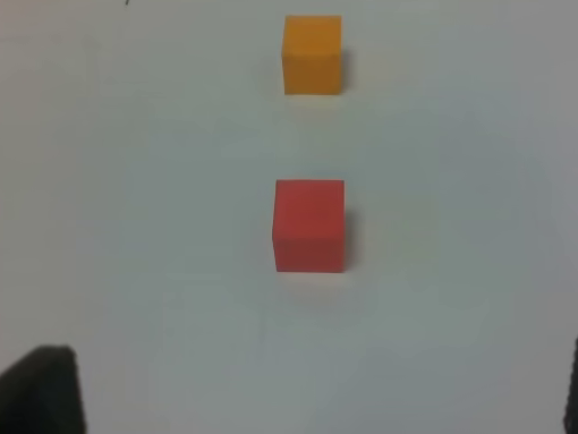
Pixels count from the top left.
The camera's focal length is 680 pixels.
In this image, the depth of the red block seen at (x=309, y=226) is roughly three hundred eighty-nine millimetres.
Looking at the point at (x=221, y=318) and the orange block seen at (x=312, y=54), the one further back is the orange block seen at (x=312, y=54).
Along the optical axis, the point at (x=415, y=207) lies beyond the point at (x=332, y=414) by seventy-seven millimetres.
